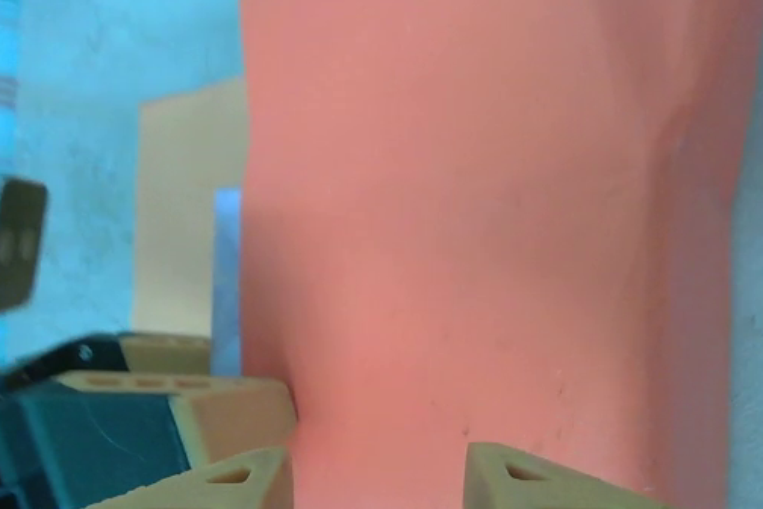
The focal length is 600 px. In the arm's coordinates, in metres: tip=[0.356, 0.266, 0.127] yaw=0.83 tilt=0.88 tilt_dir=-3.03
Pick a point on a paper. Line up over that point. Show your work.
Paper: at (498, 100)
Where the gripper would land: (526, 425)
Offset right in the picture ≈ -0.007 m
Offset up in the picture ≈ 0.072 m
Picture right, in the arm's axes = (cos(yaw), sin(yaw)) = (cos(0.83), sin(0.83)) = (0.675, 0.738)
Picture up, in the arm's axes = (-sin(yaw), cos(yaw)) = (-0.738, 0.675)
Move = offset right · picture right + offset up · picture up = -0.007 · (0.675, 0.738) + 0.072 · (-0.738, 0.675) = (-0.058, 0.043) m
Goal = tip + move = (0.356, 0.266) + (-0.058, 0.043) = (0.298, 0.309) m
Distance to move = √((-0.058)² + 0.043²) = 0.072 m
Already lined up (within 0.02 m)? 0.072 ≥ 0.02, so no
